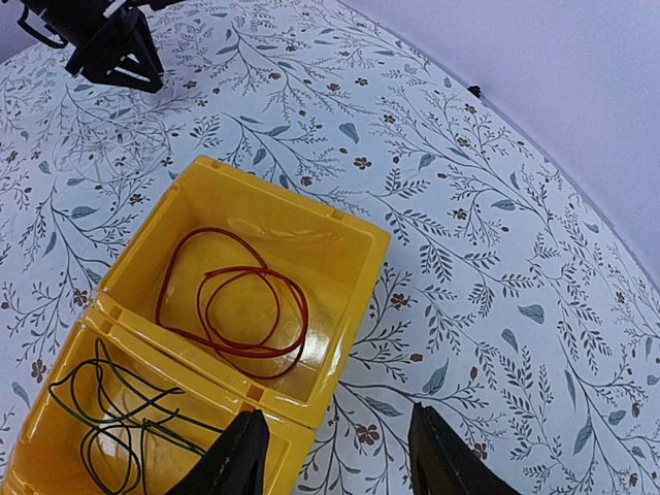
How far forward, along the gripper's axis, is the reddish coil at <255, 351> from the tips of the jaws? I need it in inches. Roughly is fine.
Around 5 in
Exercise: find the lateral displacement from the fingertips to the reddish coil at <255, 351>. I need it in inches. Roughly is fine.
Left by 2 in
Does the extended centerline of the gripper come within 2 in of the yellow three-compartment bin at <324, 248>? (yes/no)
Yes
